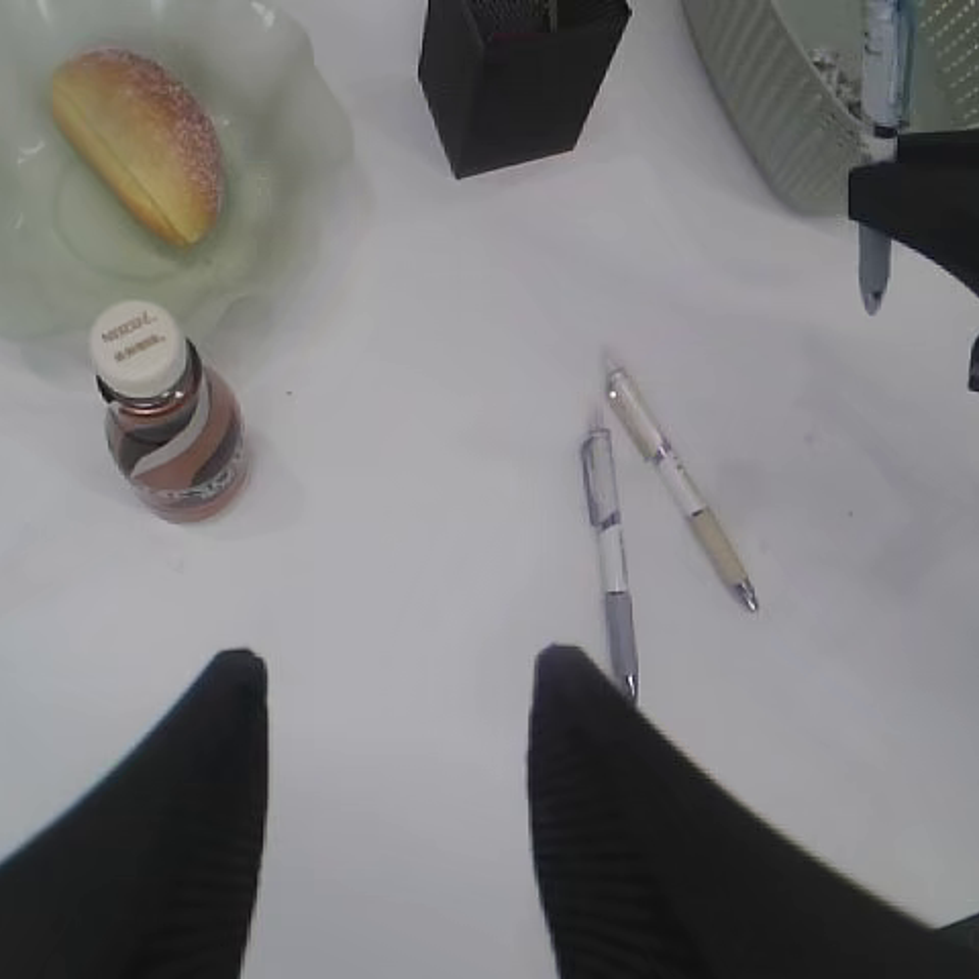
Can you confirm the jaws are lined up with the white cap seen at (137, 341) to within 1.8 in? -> no
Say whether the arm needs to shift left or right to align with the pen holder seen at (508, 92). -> right
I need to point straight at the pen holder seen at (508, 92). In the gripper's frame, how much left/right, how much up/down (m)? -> right 0.057 m, then up 0.062 m
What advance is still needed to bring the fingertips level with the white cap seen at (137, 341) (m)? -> about 0.234 m
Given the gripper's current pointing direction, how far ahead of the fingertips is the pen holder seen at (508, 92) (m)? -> about 0.421 m
